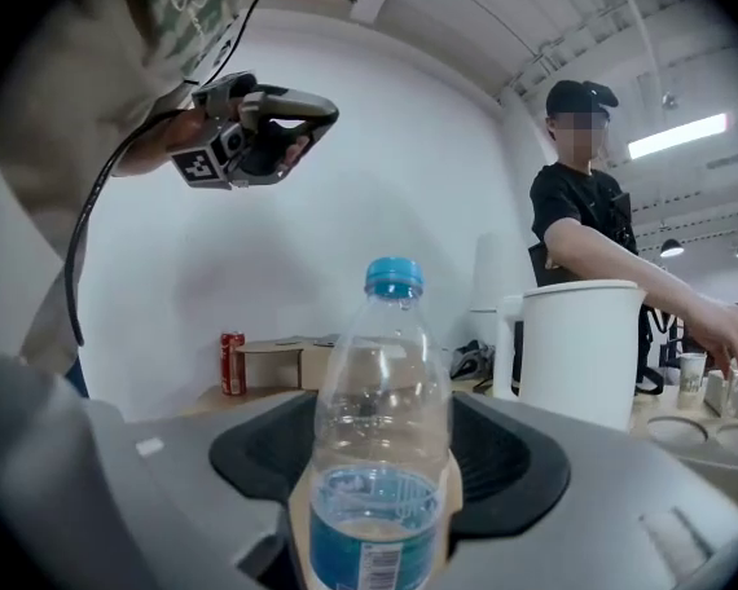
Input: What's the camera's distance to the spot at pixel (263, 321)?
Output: 0.459 metres.
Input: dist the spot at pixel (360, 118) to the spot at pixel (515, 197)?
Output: 1.026 metres.
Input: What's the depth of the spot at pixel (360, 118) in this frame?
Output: 0.644 metres.
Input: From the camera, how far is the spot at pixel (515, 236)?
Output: 0.910 metres.
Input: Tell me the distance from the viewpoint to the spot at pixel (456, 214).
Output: 0.752 metres.
